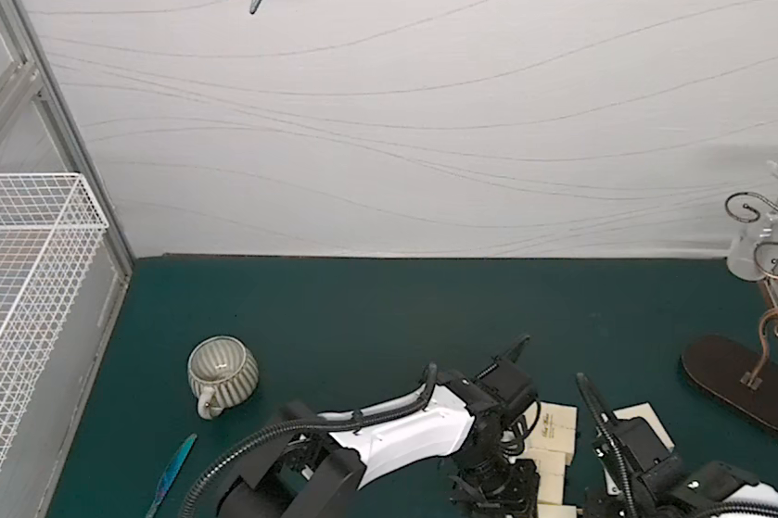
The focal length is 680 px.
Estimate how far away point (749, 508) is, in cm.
58.7
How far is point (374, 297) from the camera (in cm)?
120.7
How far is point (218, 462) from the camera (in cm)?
46.8
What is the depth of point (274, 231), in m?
1.24
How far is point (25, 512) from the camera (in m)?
0.94
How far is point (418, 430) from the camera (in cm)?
63.6
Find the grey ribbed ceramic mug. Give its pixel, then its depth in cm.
(223, 367), 107.4 cm
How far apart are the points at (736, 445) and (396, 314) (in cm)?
57.7
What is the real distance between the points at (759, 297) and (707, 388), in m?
0.27
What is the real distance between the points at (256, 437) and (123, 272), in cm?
89.2
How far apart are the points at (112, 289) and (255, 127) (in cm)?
42.2
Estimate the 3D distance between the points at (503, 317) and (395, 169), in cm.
31.3
